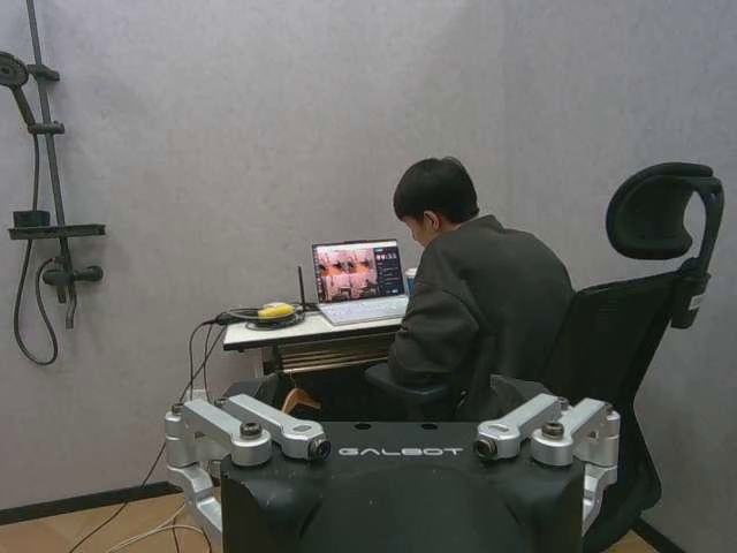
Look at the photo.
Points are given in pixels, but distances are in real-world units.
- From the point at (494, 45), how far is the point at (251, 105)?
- around 1.09 metres
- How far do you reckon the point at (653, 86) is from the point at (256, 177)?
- around 1.37 metres
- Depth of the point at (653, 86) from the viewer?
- around 1.27 metres
